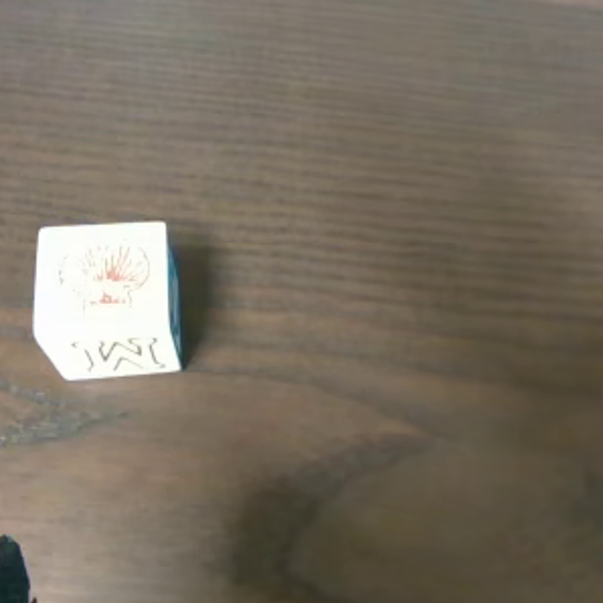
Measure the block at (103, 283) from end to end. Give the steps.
Physical size ≈ 3.8 cm
Endpoints: (100, 226), (110, 377)
Size in pixels = sqrt((110 - 100)^2 + (377 - 226)^2) = 151 px
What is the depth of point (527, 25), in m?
0.244
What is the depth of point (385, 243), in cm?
19.9
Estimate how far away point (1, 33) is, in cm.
21.6
